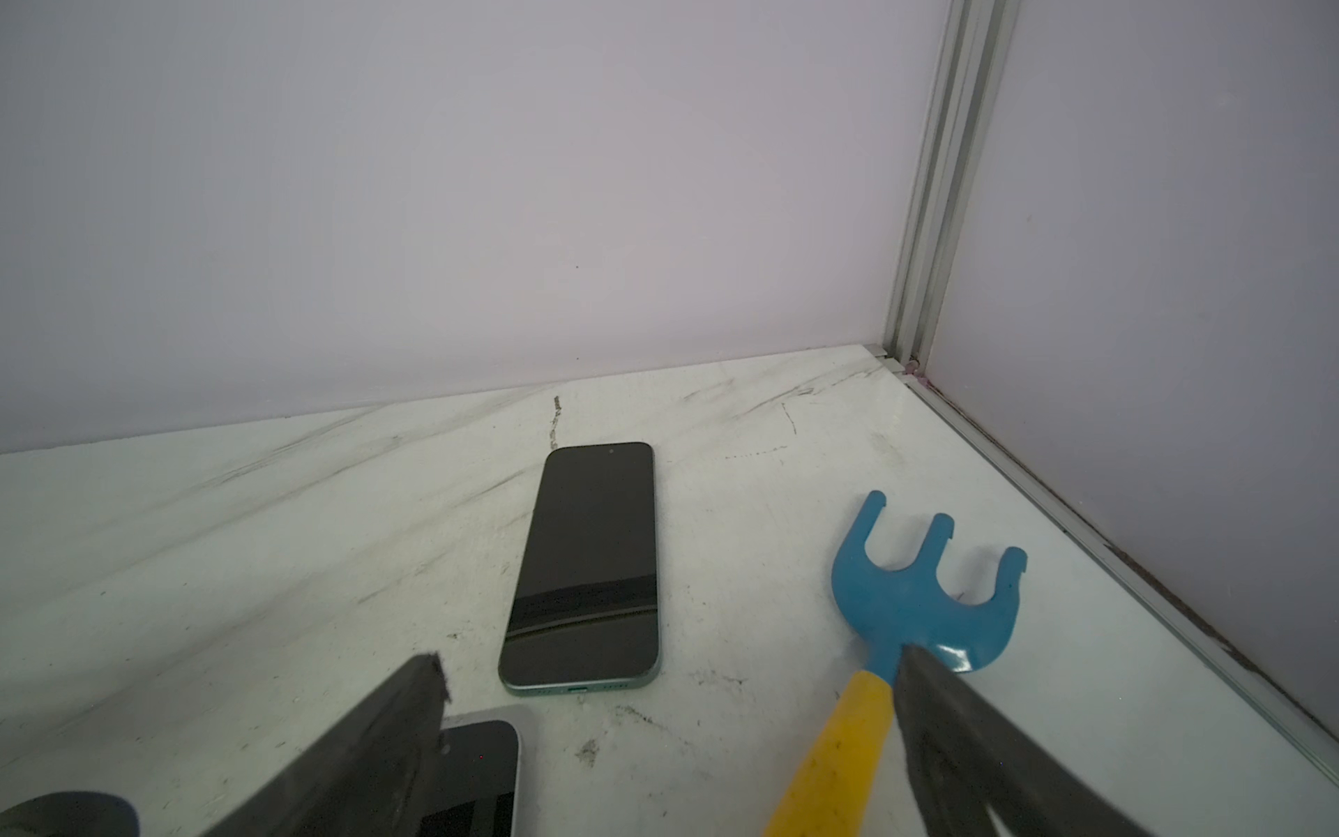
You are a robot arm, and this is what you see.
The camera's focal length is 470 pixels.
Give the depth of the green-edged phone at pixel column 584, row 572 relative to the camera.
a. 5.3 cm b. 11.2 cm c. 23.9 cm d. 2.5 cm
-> c
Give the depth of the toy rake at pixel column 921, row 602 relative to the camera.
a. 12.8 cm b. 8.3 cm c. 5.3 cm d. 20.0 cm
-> d
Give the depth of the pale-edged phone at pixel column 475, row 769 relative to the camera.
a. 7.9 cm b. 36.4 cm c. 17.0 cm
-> c
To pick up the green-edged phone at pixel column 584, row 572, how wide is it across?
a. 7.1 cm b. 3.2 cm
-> a
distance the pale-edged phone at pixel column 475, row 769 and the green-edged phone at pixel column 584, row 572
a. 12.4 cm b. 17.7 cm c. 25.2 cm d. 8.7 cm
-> d
